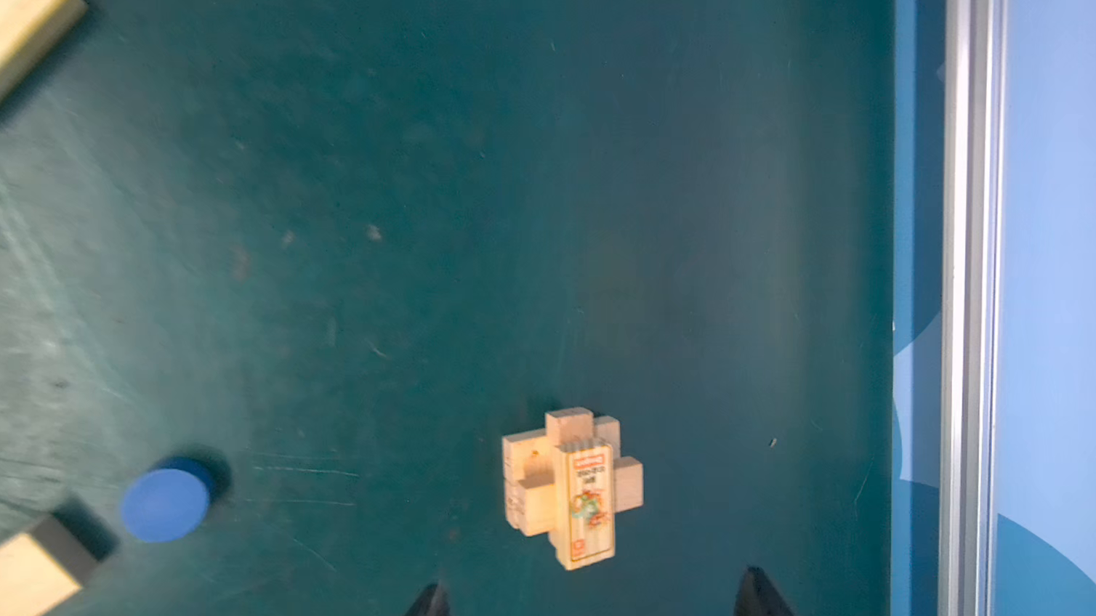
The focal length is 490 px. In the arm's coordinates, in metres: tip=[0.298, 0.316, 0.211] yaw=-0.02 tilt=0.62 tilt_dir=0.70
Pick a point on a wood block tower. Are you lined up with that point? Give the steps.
Wood block tower: pixel (574, 489)
Where the gripper would land if it went straight down: (392, 405)
Offset right in the image ≈ 0.081 m
Offset up in the image ≈ -0.040 m
Image right, in the arm's axes = (cos(yaw), sin(yaw)) = (cos(-0.02), sin(-0.02)) = (1.000, -0.020)
Image up, in the arm's axes = (-sin(yaw), cos(yaw)) = (0.020, 1.000)
Move = offset right × image right + offset up × image up = 0.081 × (1.000, -0.020) + (-0.040) × (0.020, 1.000) = (0.080, -0.042) m
New position = tip + move = (0.298, 0.316) + (0.080, -0.042) = (0.378, 0.274) m
Length of the move = √(0.080² + (-0.042)²) = 0.090 m
Lined up (within 0.02 m)? 0.090 ≥ 0.02, so no
